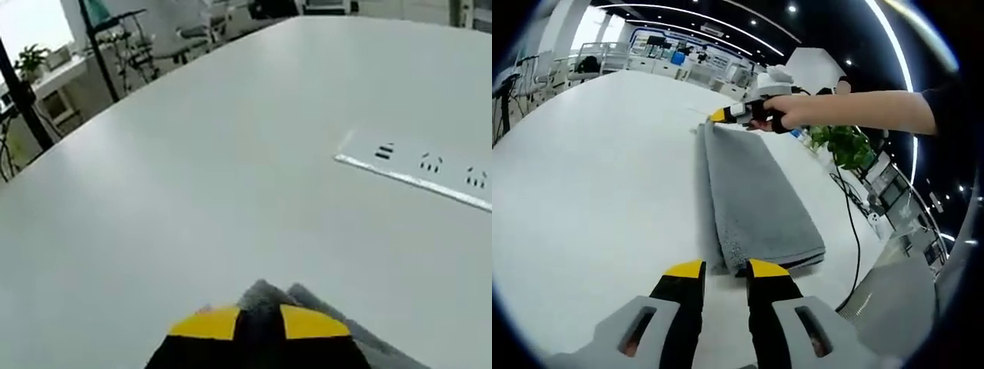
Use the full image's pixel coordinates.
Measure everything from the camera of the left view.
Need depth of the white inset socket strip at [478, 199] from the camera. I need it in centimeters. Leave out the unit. 16.7
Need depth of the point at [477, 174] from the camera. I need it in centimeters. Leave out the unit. 18.3
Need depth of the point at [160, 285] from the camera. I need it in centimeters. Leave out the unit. 18.5
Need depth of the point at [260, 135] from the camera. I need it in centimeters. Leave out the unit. 29.8
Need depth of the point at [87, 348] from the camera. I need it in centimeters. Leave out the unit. 15.3
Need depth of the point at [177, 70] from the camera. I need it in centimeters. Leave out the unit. 58.8
